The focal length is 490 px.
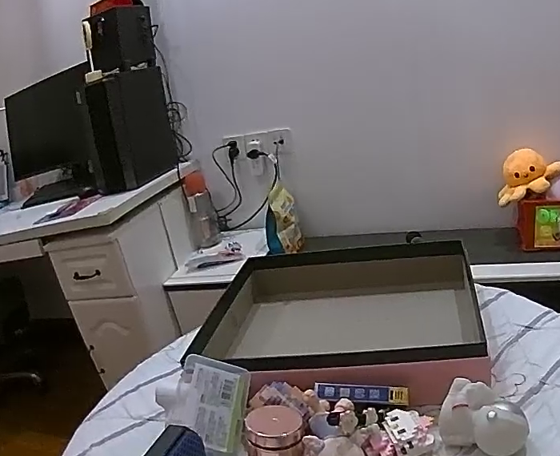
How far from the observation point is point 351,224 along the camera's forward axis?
169.3 cm

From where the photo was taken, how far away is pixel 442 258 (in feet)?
1.919

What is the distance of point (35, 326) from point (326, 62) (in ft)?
6.525

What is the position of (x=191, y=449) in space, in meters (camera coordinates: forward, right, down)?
(0.103, -0.022, 0.048)

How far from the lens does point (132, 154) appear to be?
1.523m

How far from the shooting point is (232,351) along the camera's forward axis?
543mm

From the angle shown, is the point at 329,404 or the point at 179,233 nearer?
the point at 329,404

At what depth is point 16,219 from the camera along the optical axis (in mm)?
1666

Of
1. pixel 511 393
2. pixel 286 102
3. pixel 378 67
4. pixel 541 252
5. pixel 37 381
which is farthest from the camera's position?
pixel 37 381

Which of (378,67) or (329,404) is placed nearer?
(329,404)

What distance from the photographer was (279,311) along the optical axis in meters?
0.613

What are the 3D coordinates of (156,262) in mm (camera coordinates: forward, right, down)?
(1529, -394, 98)

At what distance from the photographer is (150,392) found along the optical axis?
506 millimetres

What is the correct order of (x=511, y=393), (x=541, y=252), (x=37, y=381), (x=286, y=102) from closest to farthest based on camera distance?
(x=511, y=393), (x=541, y=252), (x=286, y=102), (x=37, y=381)

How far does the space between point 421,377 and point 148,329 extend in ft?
3.946

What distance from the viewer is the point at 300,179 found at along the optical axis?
5.575ft

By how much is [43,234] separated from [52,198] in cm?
39.4

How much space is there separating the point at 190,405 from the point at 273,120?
1378 mm

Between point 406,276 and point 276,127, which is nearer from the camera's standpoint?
point 406,276

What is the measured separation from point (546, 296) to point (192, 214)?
1.172 metres

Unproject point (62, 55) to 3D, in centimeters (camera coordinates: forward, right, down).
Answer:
(184.8, -94.3, -72.4)

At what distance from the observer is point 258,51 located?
5.245ft

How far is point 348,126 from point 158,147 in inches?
25.18
